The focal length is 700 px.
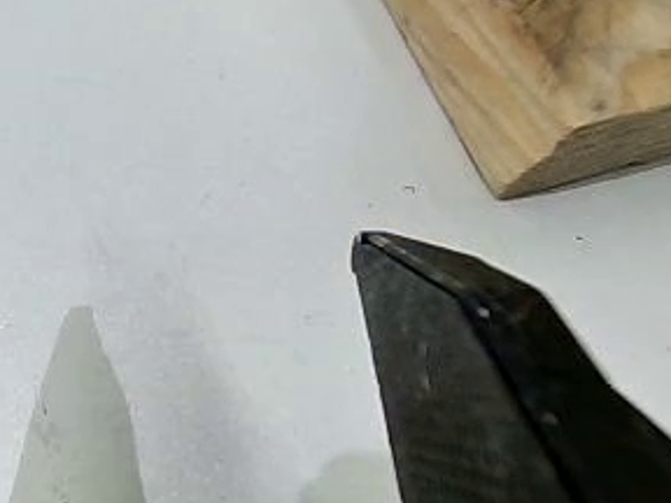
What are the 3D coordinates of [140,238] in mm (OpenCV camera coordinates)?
(-35, -2, 125)

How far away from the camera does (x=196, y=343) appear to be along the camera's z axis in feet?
0.394

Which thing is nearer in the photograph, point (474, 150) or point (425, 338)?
point (425, 338)

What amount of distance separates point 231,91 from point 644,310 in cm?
8.6

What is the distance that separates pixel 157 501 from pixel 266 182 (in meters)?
0.061

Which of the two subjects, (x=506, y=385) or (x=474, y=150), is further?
(x=474, y=150)

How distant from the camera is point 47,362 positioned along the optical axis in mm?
112

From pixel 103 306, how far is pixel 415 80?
8.1 cm

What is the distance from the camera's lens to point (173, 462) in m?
0.111

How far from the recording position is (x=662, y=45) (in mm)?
130

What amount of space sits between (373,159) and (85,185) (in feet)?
0.187

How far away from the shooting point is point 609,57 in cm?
12.7

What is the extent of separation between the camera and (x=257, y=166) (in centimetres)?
13.7

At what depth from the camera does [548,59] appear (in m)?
0.125

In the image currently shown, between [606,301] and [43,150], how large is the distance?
0.108m

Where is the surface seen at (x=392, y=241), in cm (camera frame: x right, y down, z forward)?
(0.7, -0.1, 9.5)

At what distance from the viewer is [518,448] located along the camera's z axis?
2.50 inches

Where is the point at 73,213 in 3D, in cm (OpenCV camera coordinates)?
(-4.8, -0.7, 12.3)

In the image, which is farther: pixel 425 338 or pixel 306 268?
pixel 306 268

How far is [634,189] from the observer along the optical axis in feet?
0.502
